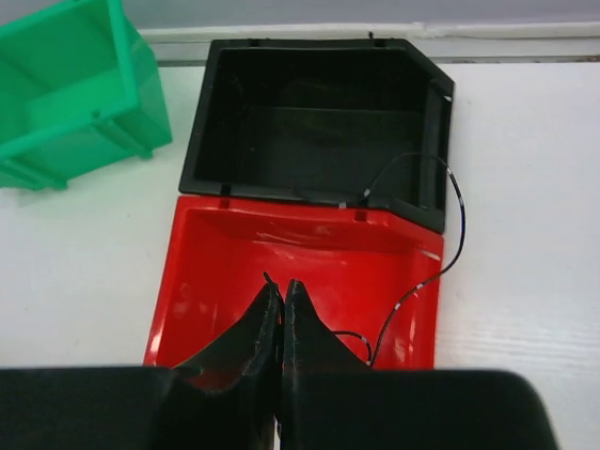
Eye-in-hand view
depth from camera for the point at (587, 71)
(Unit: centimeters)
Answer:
33.5cm
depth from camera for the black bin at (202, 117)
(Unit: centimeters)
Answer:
29.6cm
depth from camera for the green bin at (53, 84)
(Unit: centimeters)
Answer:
41.5cm
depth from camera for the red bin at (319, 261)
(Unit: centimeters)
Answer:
33.0cm
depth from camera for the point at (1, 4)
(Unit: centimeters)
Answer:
42.3cm
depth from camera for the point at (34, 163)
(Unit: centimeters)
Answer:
34.5cm
